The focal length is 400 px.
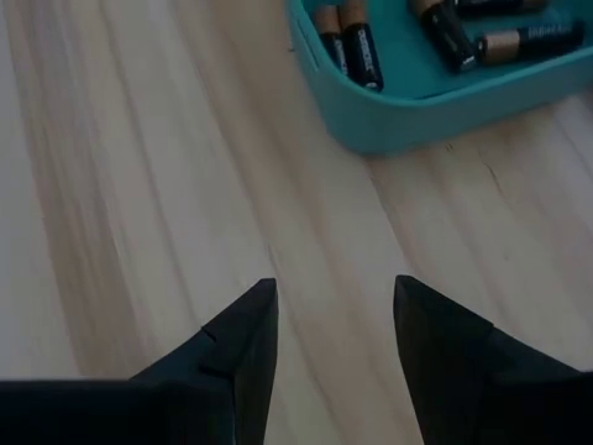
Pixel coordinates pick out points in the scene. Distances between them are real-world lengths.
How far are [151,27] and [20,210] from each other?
0.111 m

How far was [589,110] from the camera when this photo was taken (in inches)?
7.67

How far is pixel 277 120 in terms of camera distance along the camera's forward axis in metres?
0.191

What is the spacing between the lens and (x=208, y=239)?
175 millimetres

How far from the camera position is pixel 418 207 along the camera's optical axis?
0.180 metres

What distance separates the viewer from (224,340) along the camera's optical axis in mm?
70

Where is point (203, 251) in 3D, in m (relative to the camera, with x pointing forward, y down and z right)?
(0.173, 0.013, -0.040)

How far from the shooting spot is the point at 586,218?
0.180 meters

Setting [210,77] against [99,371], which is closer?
[99,371]

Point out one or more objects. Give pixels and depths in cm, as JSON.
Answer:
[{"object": "teal tray", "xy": [410, 121], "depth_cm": 14.1}]

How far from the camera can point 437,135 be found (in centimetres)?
16.9

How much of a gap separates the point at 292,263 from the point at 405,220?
0.054m

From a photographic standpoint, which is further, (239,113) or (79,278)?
(239,113)

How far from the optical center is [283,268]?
17.2 cm

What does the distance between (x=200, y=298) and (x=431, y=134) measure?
0.117 m

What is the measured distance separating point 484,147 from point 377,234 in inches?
2.64

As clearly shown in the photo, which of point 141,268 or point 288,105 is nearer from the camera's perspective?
point 141,268

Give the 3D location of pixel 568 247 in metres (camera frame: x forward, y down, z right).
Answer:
(0.176, 0.011, 0.119)
